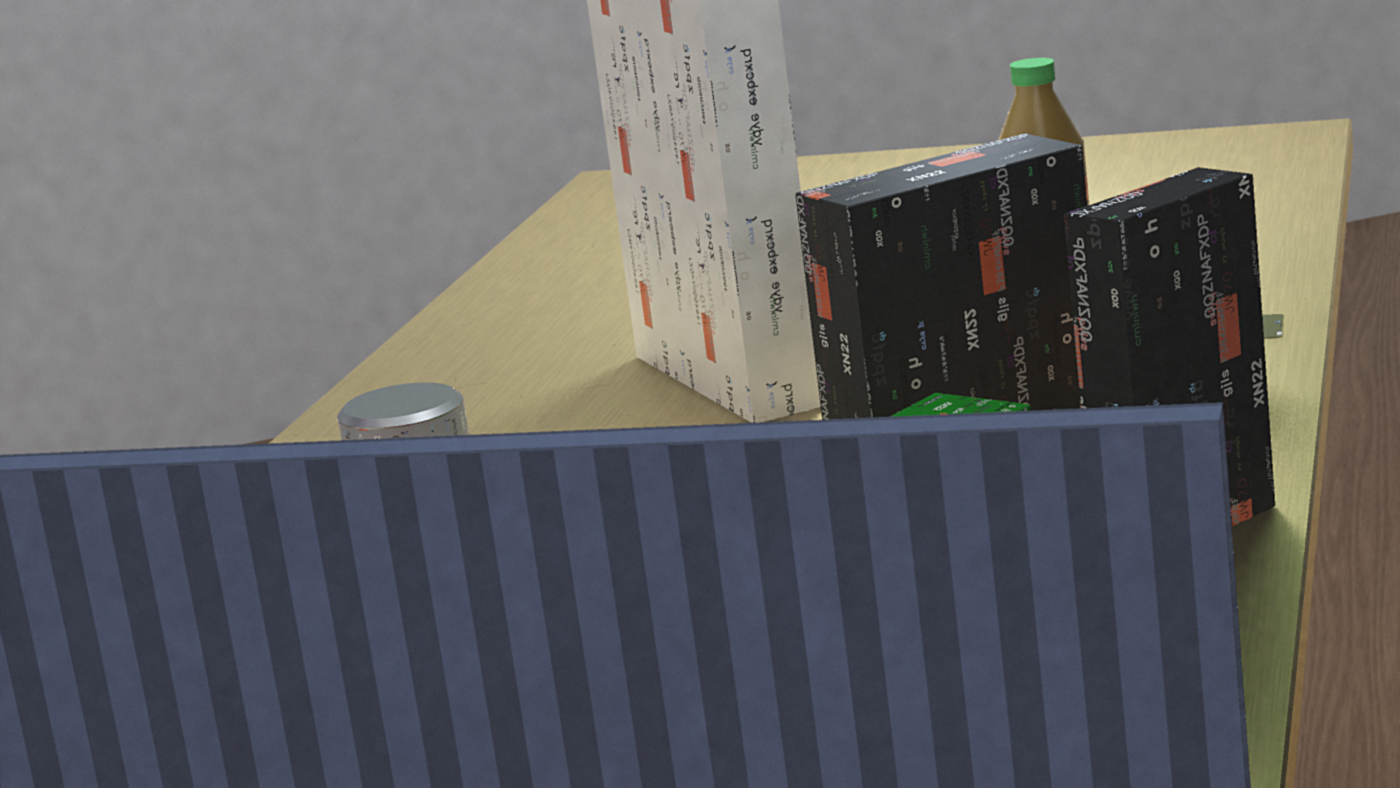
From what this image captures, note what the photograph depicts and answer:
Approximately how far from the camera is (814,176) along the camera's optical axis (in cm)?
249.7

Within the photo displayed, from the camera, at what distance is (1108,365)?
1478 mm

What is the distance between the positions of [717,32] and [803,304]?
0.193 meters

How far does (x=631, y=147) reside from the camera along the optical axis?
191.9cm

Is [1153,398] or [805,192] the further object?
[805,192]

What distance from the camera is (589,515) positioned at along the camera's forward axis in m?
0.931

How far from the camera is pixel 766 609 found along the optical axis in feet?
3.039

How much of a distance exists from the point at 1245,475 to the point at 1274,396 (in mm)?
219

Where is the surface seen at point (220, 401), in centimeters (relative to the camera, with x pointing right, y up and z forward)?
(-83.5, -1.3, 477.5)

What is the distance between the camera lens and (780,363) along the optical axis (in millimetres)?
1822

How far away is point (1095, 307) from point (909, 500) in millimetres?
595

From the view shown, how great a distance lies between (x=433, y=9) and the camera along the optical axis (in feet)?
15.420

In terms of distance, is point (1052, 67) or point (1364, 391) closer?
point (1052, 67)

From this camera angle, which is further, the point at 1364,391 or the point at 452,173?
the point at 452,173

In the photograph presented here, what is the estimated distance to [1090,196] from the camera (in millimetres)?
2298

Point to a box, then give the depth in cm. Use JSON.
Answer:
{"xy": [1177, 312], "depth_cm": 148.2}

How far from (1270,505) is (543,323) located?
738mm

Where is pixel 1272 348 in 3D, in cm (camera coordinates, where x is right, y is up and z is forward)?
(38.4, 3.1, 184.1)
